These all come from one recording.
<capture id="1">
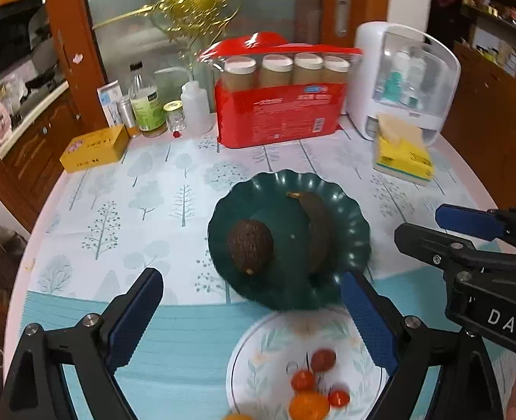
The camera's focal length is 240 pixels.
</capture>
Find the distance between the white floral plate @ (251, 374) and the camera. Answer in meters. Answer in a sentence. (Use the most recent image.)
The camera sees the white floral plate @ (251, 374) at a depth of 0.237 metres.
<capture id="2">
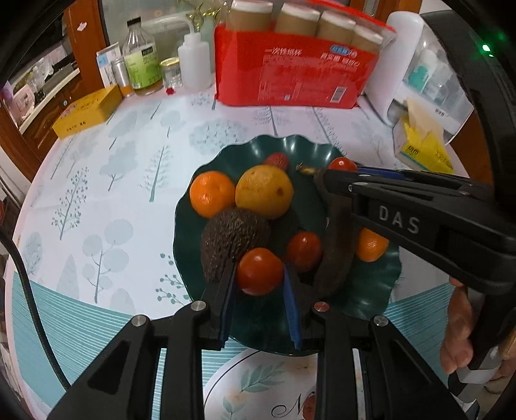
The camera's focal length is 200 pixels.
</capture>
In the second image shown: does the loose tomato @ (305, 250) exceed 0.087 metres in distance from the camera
yes
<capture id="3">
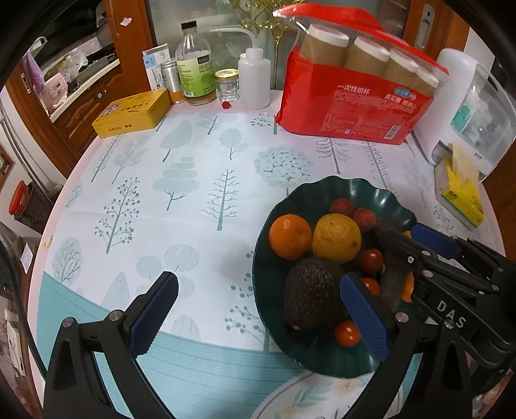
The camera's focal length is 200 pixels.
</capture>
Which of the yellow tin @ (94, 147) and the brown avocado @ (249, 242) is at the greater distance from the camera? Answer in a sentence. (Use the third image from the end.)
Of the yellow tin @ (94, 147) and the brown avocado @ (249, 242), the one with the larger depth is the yellow tin.
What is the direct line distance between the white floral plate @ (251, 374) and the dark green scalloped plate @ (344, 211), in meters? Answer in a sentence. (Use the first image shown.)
The actual distance between the white floral plate @ (251, 374) and the dark green scalloped plate @ (344, 211) is close to 0.277 metres.
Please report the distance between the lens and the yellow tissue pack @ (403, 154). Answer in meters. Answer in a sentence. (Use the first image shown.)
As far as I can tell, the yellow tissue pack @ (403, 154) is 0.409 metres from the camera.
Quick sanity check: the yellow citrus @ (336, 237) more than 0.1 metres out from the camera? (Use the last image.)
yes
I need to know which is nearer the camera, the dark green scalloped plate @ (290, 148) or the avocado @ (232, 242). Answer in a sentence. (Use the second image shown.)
Between the dark green scalloped plate @ (290, 148) and the avocado @ (232, 242), the lens is nearest to the avocado.
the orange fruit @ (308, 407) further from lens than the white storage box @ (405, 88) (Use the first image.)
no
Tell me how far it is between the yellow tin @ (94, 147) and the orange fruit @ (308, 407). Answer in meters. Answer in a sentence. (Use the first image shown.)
The 3D distance between the yellow tin @ (94, 147) and the orange fruit @ (308, 407) comes to 0.632 metres.
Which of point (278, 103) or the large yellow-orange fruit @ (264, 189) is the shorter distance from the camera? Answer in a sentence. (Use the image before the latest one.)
Comparing point (278, 103) and the large yellow-orange fruit @ (264, 189), the smaller distance from the camera belongs to the large yellow-orange fruit @ (264, 189).
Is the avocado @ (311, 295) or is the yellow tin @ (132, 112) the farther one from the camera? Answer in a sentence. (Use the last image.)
Of the avocado @ (311, 295) and the yellow tin @ (132, 112), the more distant from the viewpoint is the yellow tin.
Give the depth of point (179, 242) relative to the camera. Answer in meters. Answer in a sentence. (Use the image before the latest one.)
The distance between the lens and point (179, 242) is 0.168 metres.
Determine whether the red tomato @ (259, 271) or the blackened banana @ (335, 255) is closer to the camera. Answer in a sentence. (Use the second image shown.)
Comparing how far the red tomato @ (259, 271) and the blackened banana @ (335, 255) are from the camera, the nearer is the red tomato.
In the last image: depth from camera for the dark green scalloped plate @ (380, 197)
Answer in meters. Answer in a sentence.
The estimated depth of the dark green scalloped plate @ (380, 197) from the camera is 0.235 metres.
